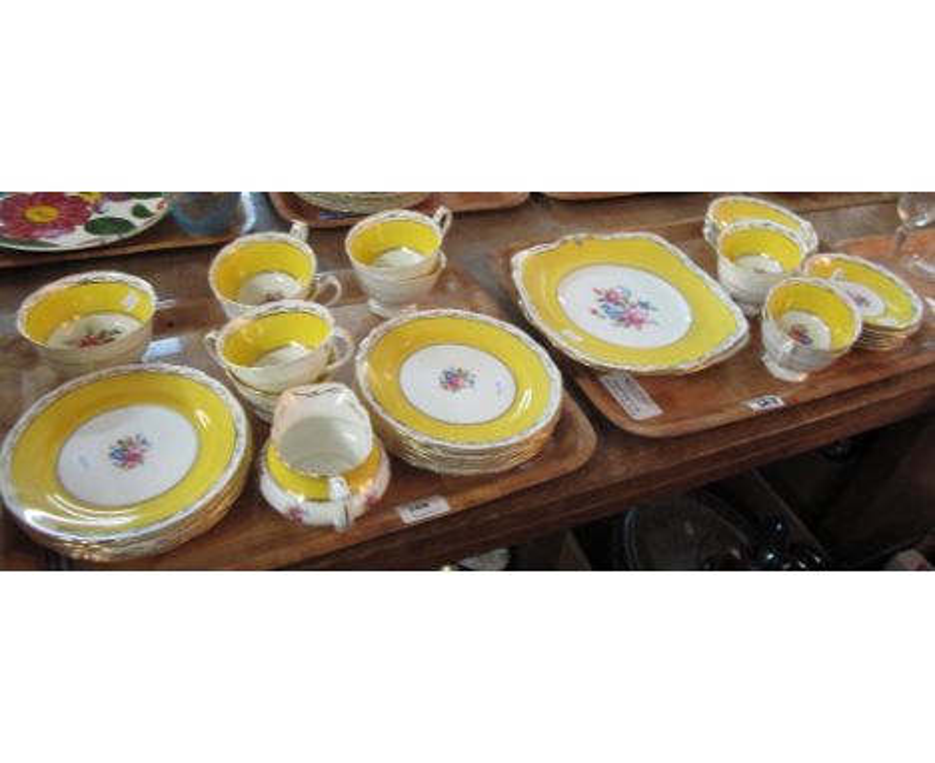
The distance from the camera to the wooden serving tray seen at (x=426, y=206) is 42.7 inches.
Compared with the small teacup seen at (x=280, y=346), the floral decorated plate seen at (x=628, y=304) is farther from the lens by 5.1 inches.
The range from the camera to the spot at pixel (x=316, y=458) is 31.3 inches.
The camera sees the stack of saucers seen at (x=458, y=392) at a depth of 33.4 inches.
From the viewpoint of this photo, the spot at pixel (x=870, y=502) is 47.4 inches away.
The camera sees the spot at pixel (x=618, y=480) at a depth of 33.5 inches.
From the viewpoint of this photo, the spot at pixel (x=388, y=536) is 30.9 inches away.
Straight-line distance, the stack of saucers seen at (x=458, y=392) to the small teacup seen at (x=280, y=346): 5.7 inches.
